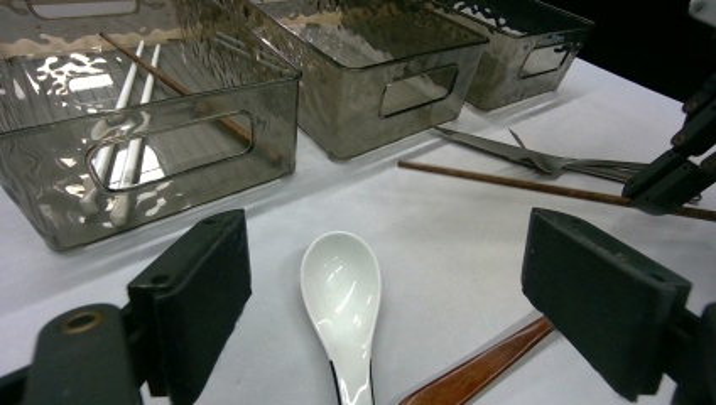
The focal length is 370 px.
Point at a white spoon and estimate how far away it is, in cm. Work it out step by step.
Location: (340, 292)
Edges: (309, 318), (377, 318)
Size in pixels = 377 − 309 = 68 px
Physical size ≈ 3.4 cm
Distance from the camera = focal length × physical size ÷ size in pixels = 370 × 3.4 ÷ 68 = 18.5 cm
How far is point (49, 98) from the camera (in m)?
0.291
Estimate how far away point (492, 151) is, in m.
0.317
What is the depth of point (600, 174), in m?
0.315
